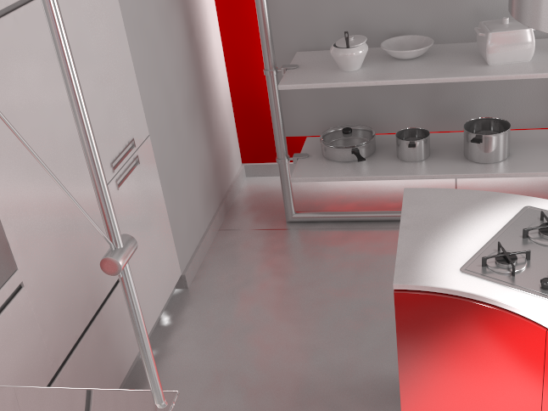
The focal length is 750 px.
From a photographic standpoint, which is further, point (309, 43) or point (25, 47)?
point (309, 43)

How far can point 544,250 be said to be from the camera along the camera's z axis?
221cm

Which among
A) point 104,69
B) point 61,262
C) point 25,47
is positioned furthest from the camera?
point 104,69

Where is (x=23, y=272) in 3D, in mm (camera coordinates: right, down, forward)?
(-812, 217, 2491)

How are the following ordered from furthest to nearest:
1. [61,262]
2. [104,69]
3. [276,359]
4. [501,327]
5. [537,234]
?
[276,359], [104,69], [61,262], [537,234], [501,327]

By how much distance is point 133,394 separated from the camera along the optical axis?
2.54 ft

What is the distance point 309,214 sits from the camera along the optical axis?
433 centimetres

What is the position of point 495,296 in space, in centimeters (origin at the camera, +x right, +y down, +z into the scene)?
(62, 25, 206)

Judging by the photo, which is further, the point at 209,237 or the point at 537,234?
the point at 209,237

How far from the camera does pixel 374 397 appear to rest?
3019 millimetres

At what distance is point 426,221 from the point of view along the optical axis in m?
2.47

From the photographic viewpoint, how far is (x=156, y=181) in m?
3.58

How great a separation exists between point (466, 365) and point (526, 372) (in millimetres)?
200

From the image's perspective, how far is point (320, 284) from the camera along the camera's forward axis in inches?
149

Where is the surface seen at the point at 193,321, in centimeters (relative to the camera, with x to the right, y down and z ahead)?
(-39, 56, 365)

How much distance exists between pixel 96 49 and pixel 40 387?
2.40m

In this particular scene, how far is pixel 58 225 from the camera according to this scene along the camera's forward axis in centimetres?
271

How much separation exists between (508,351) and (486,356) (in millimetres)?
83

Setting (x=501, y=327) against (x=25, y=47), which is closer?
(x=501, y=327)

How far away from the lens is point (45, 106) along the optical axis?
265 cm

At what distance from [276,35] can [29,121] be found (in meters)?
1.96

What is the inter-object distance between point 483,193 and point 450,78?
3.58ft

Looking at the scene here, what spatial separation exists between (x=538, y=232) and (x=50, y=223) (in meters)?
1.64
